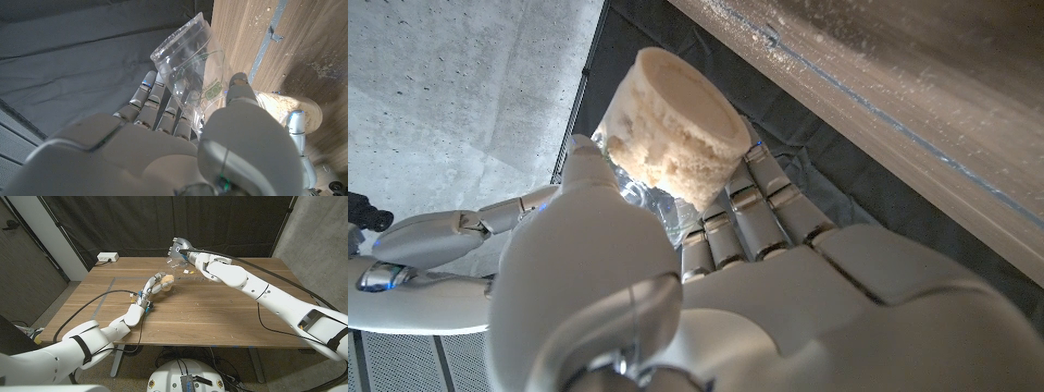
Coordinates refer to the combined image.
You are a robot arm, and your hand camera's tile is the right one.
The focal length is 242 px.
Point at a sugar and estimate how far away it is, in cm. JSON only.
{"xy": [673, 138], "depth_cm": 9.6}
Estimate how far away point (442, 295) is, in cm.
20.0
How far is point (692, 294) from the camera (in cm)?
6.3
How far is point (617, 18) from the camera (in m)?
0.73
